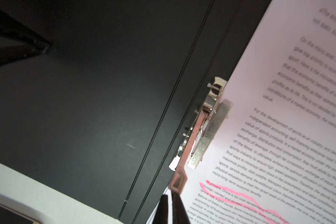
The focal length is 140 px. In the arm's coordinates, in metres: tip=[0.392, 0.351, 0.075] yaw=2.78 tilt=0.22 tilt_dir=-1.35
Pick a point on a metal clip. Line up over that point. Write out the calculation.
Metal clip: pixel (207, 126)
Going straight down, the gripper lands at: (174, 155)
Gap right in the picture ≈ 0.031 m
Gap up in the picture ≈ 0.033 m
Picture right, in the arm's axes = (cos(yaw), sin(yaw)) = (cos(2.78), sin(2.78)) = (-0.935, 0.354)
Picture up, in the arm's axes = (-sin(yaw), cos(yaw)) = (-0.354, -0.935)
Move = gap right × picture right + gap up × picture up = 0.031 × (-0.935, 0.354) + 0.033 × (-0.354, -0.935) = (-0.041, -0.020) m
New position = tip + move = (0.392, 0.351) + (-0.041, -0.020) = (0.351, 0.331) m
Distance to move = √((-0.041)² + (-0.020)²) = 0.046 m
Lined up already (within 0.02 m)? 0.046 ≥ 0.02, so no
